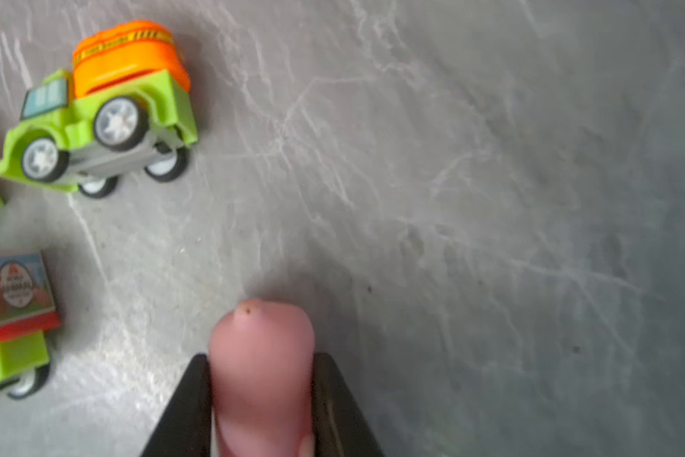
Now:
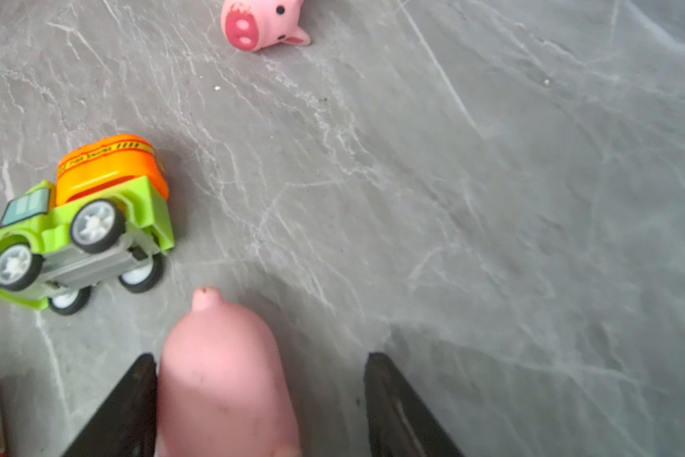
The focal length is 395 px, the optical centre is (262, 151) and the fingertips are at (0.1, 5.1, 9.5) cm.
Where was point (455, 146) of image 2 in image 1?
[505, 44]
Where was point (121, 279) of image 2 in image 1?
[147, 170]
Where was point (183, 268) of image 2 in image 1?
[206, 160]
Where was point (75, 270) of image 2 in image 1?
[102, 163]
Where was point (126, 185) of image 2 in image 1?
[146, 79]
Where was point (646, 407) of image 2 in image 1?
[640, 310]
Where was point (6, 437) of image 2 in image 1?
[55, 298]
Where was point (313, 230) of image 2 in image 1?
[339, 129]
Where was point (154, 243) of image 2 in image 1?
[178, 138]
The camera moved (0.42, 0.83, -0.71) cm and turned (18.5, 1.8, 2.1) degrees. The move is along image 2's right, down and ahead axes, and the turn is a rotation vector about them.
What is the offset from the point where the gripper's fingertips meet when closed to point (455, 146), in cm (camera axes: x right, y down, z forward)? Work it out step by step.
In image 1: (505, 44)
Lens distortion: small, but non-square pixels can throw off triangulation
Depth by eye: about 12.9 cm
Right of the camera = (x - centre x) * depth / focal length = (455 - 262) * 12.9 / 395 = 6.3 cm
Down from the camera = (y - centre y) * depth / focal length = (146 - 151) * 12.9 / 395 = -0.2 cm
Offset = (right, down, depth) - fingertips = (6.3, -0.2, 12.9) - (0.1, 5.1, 9.5) = (6.2, -5.3, 3.4) cm
Is that point where the fingertips would close? no
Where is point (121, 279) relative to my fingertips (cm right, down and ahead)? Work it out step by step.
In image 1: (147, 170)
Lens distortion: small, but non-square pixels can throw off triangulation
Depth by eye: about 11.4 cm
Right of the camera: about -4.1 cm
Down from the camera: about 3.5 cm
Offset = (right, down, depth) - fingertips = (-4.1, 3.5, 11.4) - (0.1, 5.1, 9.5) = (-4.2, -1.6, 1.9) cm
Is that point where the fingertips would close? no
